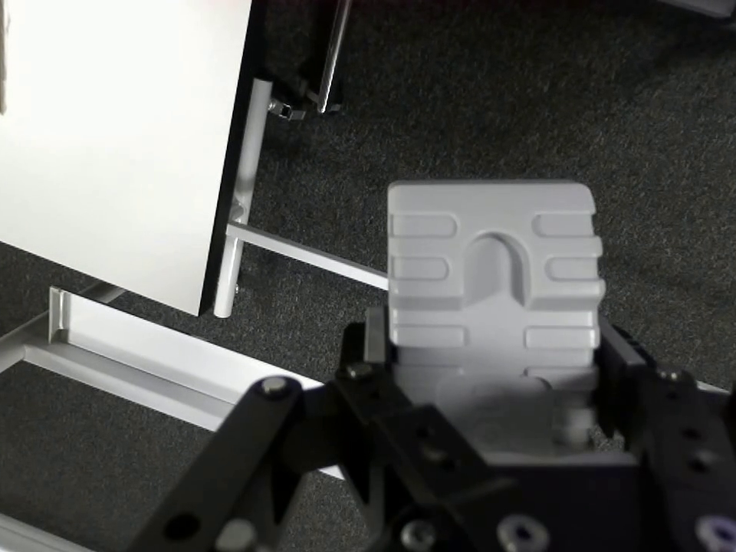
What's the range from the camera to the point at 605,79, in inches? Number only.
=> 43.3
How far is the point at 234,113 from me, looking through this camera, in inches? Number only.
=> 16.8
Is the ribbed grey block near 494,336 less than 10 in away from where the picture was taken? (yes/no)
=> Yes
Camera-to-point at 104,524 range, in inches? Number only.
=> 79.3
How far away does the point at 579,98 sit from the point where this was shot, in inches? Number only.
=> 44.3
